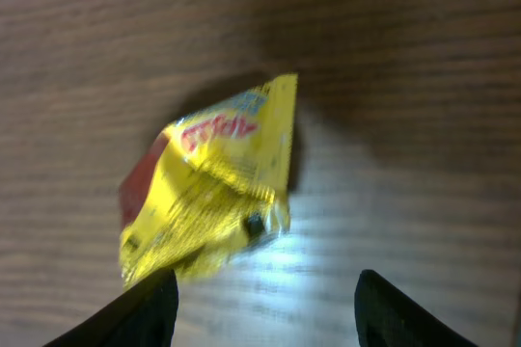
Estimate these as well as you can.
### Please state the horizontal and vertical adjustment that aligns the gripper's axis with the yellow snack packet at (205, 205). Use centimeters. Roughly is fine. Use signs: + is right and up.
(-2, 1)

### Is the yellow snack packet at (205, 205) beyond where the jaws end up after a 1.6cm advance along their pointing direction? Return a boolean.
true

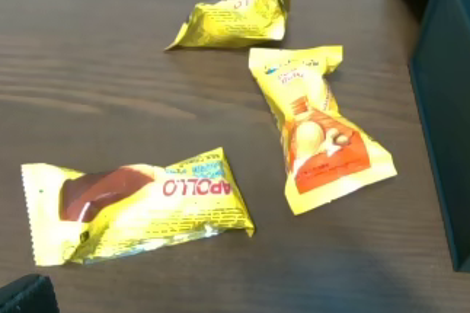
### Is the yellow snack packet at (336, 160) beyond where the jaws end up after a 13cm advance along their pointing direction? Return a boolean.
true

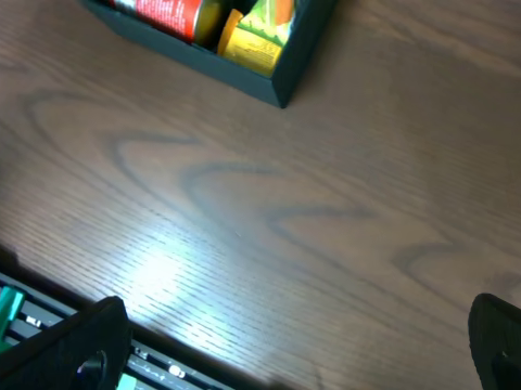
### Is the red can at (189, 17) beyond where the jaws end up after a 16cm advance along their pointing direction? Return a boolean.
true

